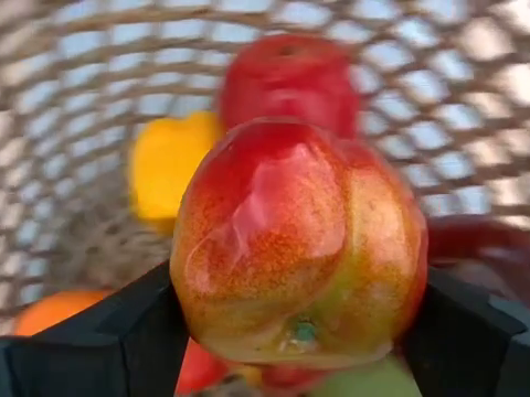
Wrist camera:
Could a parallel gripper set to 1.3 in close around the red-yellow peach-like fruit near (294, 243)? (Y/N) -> N.
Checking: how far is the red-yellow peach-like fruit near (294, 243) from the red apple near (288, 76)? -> My estimate is 4.3 in.
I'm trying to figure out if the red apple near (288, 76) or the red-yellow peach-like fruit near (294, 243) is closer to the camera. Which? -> The red-yellow peach-like fruit is in front.
